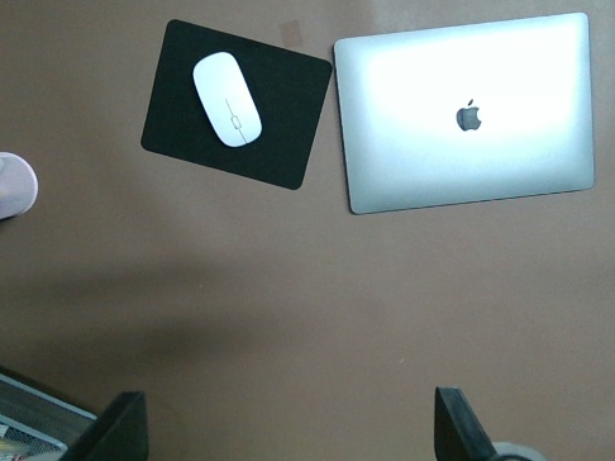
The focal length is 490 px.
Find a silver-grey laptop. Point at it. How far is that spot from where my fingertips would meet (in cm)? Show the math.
Where the fingertips would meet: pixel (293, 400), depth ≈ 16.4 cm
Silver-grey laptop: pixel (465, 113), depth ≈ 59.2 cm
Ahead = object depth - fingertip depth = 59.2 - 16.4 = 42.8 cm
Right of the fingertips ≈ 18.1 cm
Down from the fingertips ≈ -18.5 cm
Distance = sqrt(ahead^2 + right^2 + down^2) = sqrt(42.8^2 + 18.1^2 + (-18.5)^2) = 50.0 cm
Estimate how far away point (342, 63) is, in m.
0.586
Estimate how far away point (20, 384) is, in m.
0.625
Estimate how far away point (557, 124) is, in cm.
59.3
